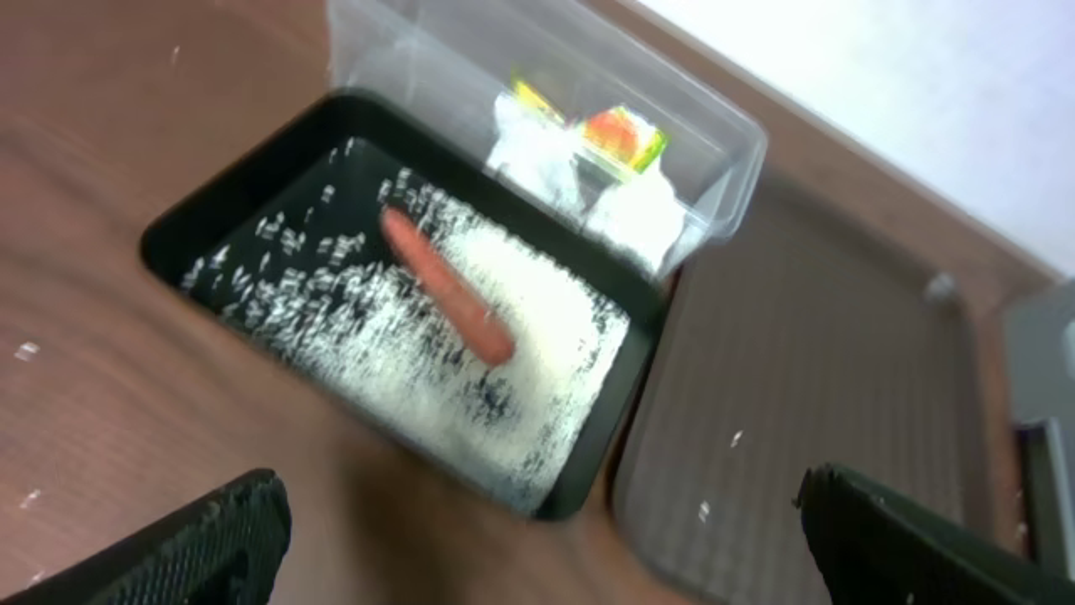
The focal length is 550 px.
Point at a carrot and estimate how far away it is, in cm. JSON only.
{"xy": [479, 326], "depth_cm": 33.4}
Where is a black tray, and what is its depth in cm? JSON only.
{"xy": [277, 177], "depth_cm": 35.2}
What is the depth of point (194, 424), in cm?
28.1
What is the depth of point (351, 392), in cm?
31.3
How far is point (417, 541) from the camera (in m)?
0.289
